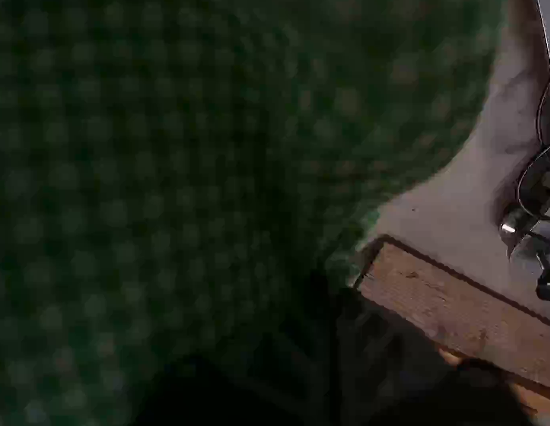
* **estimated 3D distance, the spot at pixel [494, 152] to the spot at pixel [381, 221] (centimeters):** 22.3
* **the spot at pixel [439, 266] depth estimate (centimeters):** 72.1
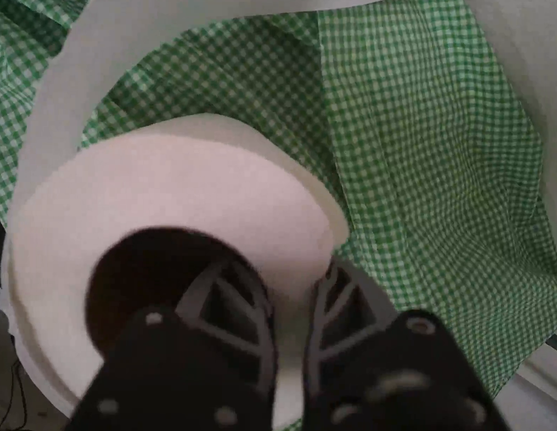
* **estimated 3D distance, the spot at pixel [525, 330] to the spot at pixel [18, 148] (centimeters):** 38.1
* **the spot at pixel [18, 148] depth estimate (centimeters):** 16.3
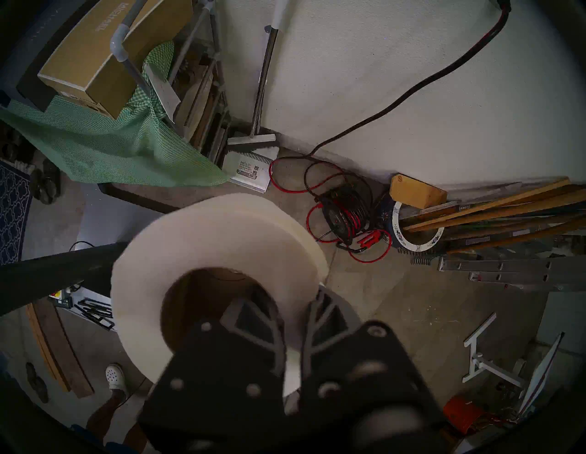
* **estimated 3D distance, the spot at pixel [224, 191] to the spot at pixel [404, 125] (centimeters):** 93.8
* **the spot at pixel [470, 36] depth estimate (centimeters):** 31.5
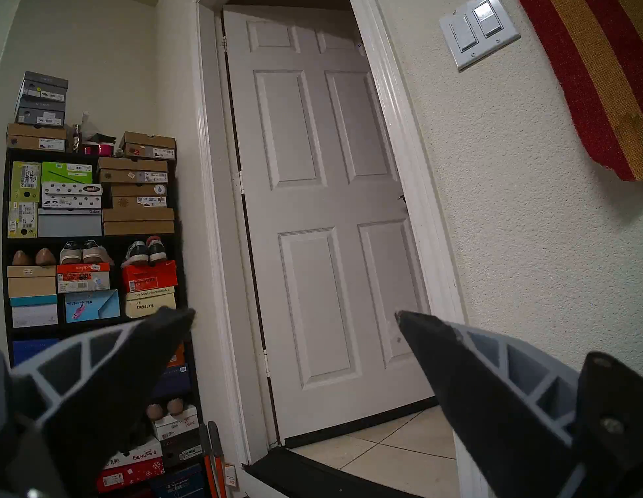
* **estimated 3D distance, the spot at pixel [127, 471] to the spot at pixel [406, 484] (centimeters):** 103.2
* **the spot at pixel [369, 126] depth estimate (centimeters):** 147.9
